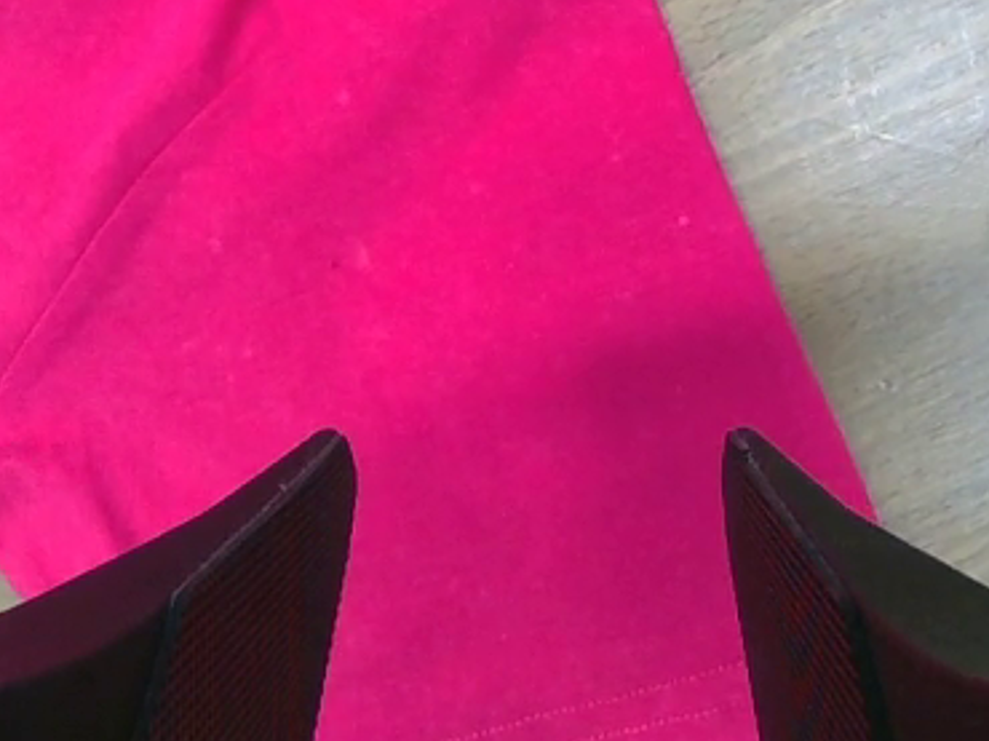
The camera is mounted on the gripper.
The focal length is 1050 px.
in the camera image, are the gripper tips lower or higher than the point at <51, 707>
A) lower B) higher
B
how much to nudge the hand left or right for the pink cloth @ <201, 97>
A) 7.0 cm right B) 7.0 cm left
B
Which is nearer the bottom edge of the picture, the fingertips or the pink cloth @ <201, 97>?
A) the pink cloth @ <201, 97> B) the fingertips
B
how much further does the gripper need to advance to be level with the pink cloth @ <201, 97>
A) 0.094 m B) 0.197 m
A
